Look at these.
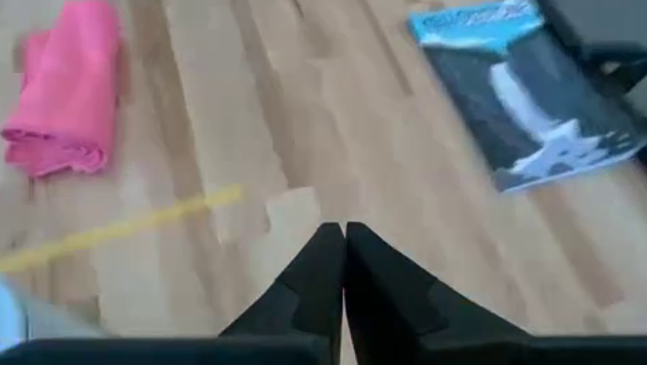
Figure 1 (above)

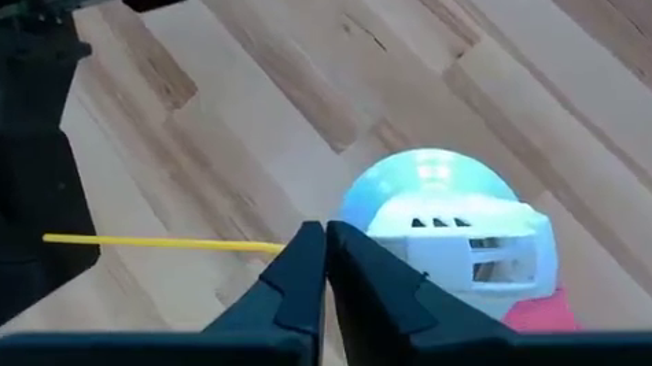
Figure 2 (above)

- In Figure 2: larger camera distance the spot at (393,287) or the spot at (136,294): the spot at (136,294)
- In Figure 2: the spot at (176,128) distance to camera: 33.7 cm
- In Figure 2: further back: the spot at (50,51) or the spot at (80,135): the spot at (80,135)
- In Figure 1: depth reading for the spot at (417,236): 38.3 cm
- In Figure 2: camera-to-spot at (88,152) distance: 34.4 cm
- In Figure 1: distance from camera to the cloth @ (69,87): 35.6 cm
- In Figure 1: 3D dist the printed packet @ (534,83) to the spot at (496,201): 15.3 cm
